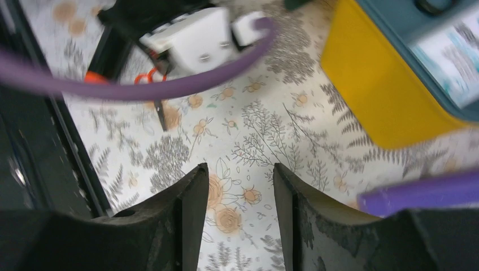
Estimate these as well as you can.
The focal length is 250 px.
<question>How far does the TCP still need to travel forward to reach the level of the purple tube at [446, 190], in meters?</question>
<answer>0.031m</answer>
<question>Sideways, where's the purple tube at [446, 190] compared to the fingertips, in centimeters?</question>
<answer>Right: 20.1cm</answer>
